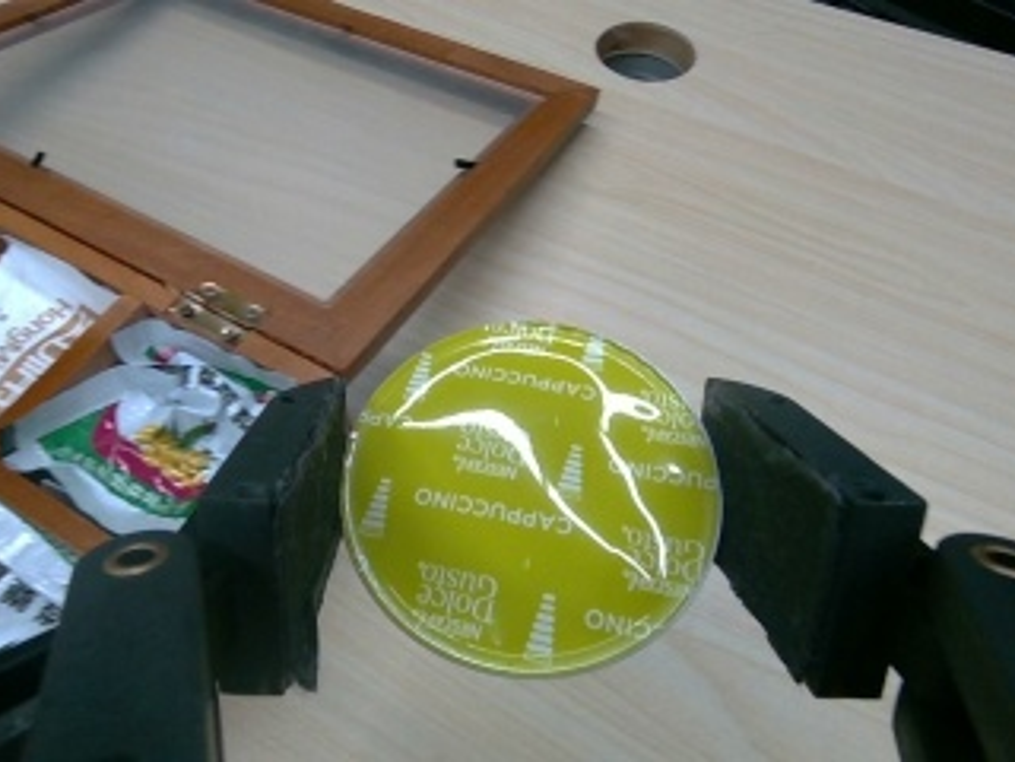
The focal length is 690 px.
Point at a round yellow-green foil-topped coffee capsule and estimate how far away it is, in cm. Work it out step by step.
Position in the image: (531, 487)
Opposite edges: (344, 500), (718, 500)
Size in pixels = 718 - 344 = 374 px
Real size ≈ 4.5 cm
Distance from the camera = focal length * real size / size in pixels = 690 * 4.5 / 374 = 8.3 cm
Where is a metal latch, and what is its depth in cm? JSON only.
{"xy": [207, 309], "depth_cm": 19.8}
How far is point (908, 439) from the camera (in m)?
0.231
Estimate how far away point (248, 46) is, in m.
0.346
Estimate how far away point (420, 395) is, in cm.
8.7
